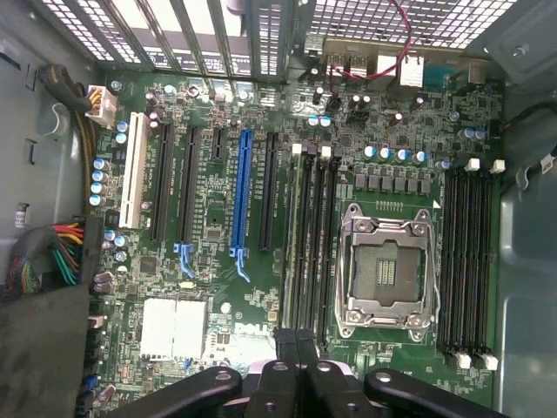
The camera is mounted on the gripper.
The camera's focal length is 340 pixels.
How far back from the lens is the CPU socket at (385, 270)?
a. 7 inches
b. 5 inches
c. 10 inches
c
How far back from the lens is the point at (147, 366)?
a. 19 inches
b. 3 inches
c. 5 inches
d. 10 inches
d
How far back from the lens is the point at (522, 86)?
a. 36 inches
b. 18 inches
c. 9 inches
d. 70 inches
c
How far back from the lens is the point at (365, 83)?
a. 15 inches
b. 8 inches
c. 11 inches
c
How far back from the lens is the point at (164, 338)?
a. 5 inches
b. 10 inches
b
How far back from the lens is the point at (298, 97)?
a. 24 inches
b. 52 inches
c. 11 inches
c
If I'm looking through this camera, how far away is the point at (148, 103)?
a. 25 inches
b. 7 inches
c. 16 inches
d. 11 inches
d
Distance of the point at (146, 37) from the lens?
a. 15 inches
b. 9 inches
b
